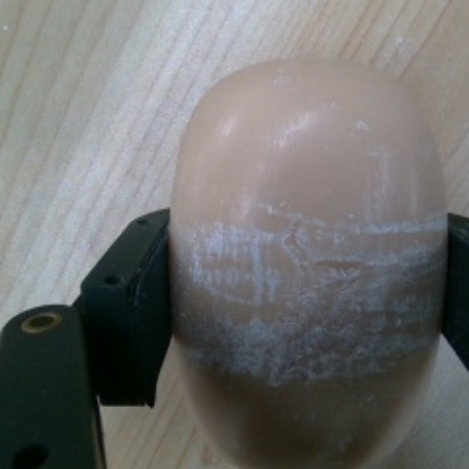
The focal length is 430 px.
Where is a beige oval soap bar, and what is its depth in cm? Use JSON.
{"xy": [309, 213], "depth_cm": 6.6}
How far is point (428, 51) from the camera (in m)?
0.10
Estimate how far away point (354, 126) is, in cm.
6.8
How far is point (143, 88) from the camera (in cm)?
10.5
